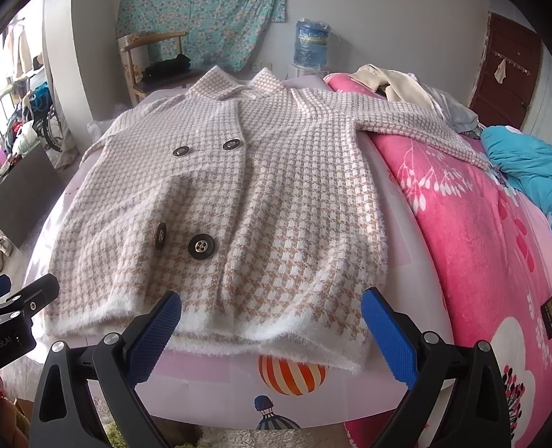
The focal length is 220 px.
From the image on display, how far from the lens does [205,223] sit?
225 mm

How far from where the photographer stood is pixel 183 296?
7.03 inches

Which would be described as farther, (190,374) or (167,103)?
(167,103)

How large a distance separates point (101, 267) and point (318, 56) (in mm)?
1807

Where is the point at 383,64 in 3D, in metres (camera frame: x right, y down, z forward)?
(0.994, -1.473, 1.475)

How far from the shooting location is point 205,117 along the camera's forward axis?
404mm

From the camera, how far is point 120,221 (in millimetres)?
210

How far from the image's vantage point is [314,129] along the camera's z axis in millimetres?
360

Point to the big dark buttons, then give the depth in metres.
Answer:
[201,246], 0.209 metres

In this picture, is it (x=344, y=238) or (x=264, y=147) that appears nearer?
(x=344, y=238)

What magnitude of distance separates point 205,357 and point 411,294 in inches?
8.27

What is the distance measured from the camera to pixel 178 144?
0.334 metres

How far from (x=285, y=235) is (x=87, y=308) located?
23.0cm

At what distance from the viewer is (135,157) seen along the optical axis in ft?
1.037

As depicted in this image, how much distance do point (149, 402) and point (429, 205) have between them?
410mm

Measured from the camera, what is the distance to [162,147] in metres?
0.332

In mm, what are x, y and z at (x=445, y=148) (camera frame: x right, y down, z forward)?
(362, -164, 355)

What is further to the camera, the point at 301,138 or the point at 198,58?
the point at 198,58

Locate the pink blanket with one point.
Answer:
(470, 227)
